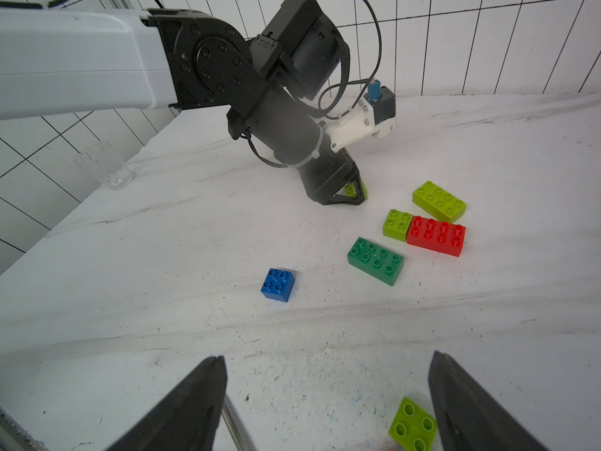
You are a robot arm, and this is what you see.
Prompt: Along the gripper's pointing direction, would the dark green two-by-four brick at [376, 260] lie beyond a 10 centimetres advance?
a. No
b. Yes
Response: b. Yes

Prompt: Tool tip moves 35 centimetres along its heading. Still short of the lime brick at [434, 199] afterwards?
a. No
b. Yes
Response: a. No

Prompt: Should the end effector go left or right so it's aligned with the dark green two-by-four brick at [376, 260]?
a. left
b. right
Response: b. right

Prompt: Are my fingertips within 40 centimetres of the blue brick at [279, 282]?
a. Yes
b. No
Response: a. Yes

Prompt: sideways move needed to align with the lime brick at [434, 199]?
a. left by 14.9 centimetres
b. right by 14.9 centimetres
Response: b. right by 14.9 centimetres

